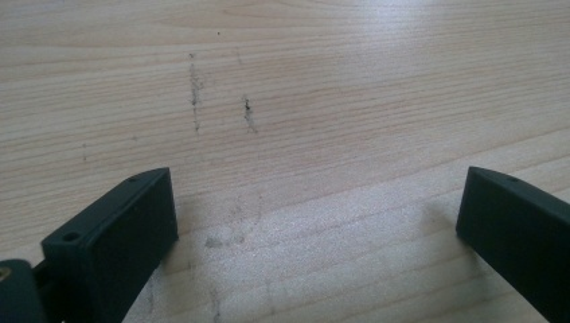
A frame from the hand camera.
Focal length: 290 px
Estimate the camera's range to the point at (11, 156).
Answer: Looks like 11.1 centimeters.
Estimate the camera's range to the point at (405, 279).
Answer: Looks like 9.2 centimeters.
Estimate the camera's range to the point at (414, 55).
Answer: Looks like 13.2 centimeters.
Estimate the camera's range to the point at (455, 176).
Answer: Looks like 10.7 centimeters.
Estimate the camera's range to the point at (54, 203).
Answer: Looks like 10.3 centimeters.
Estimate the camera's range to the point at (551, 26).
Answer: Looks like 14.0 centimeters.
